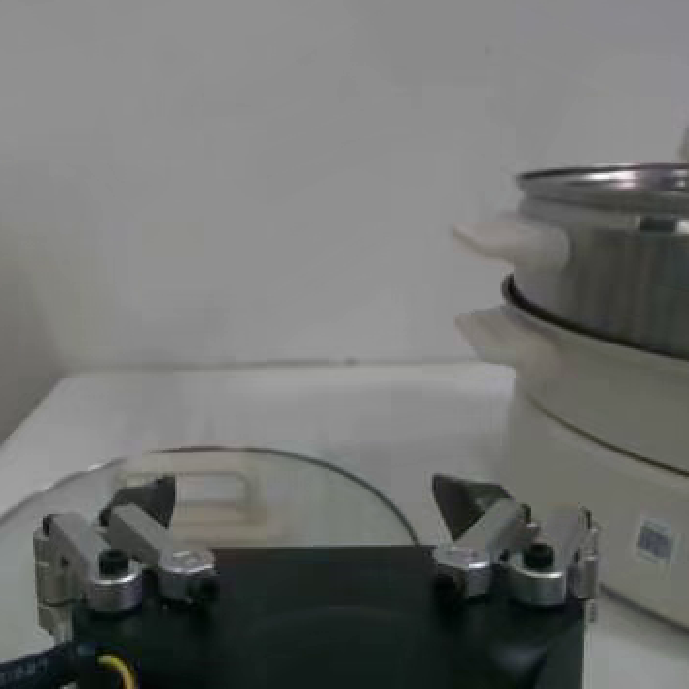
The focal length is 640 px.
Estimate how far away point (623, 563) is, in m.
0.325
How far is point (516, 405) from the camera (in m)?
0.397
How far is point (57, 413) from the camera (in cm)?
61.8
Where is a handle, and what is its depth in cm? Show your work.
Location: (507, 238)
Edges: (471, 225), (569, 257)
Span in the image = sqrt((569 - 471)**2 + (257 - 225)**2) = 103 px
Real span ~ 5.8 cm
Distance = focal length * real span / span in the image = 640 * 5.8 / 103 = 36.0 cm
